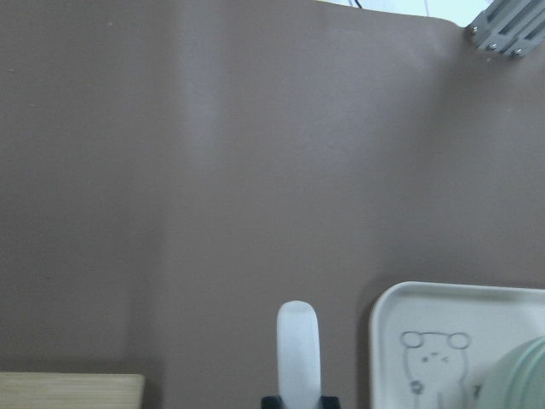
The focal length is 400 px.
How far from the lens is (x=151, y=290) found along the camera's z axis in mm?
274

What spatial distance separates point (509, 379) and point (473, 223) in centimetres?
14.1

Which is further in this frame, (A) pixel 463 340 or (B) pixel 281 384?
(A) pixel 463 340

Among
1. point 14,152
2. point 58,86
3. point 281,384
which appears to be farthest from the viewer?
point 58,86

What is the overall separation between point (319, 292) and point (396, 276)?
68mm

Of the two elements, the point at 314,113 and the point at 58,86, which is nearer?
the point at 58,86

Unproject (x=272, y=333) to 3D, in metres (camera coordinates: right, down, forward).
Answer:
(0.000, 0.091, 0.284)

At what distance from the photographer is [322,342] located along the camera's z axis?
290 mm

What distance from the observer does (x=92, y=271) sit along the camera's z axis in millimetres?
269

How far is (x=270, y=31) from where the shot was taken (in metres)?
0.374

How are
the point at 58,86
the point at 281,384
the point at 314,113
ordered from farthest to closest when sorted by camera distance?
1. the point at 314,113
2. the point at 58,86
3. the point at 281,384

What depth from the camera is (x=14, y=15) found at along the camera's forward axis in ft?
1.043

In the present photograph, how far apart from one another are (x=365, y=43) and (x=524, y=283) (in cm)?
27.0

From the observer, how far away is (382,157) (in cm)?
35.7

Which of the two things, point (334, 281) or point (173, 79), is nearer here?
point (334, 281)

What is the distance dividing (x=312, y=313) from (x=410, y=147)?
9.90 inches

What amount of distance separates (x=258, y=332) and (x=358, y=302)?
0.269 ft

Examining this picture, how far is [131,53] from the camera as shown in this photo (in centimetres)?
33.2

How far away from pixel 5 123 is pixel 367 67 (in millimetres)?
313

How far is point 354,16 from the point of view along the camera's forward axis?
1.331ft

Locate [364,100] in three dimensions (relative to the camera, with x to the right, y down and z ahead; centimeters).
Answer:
(8.6, -10.1, 37.3)

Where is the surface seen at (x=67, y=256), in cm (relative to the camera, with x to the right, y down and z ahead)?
(-13.9, 3.4, 26.9)

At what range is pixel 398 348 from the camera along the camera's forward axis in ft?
0.985
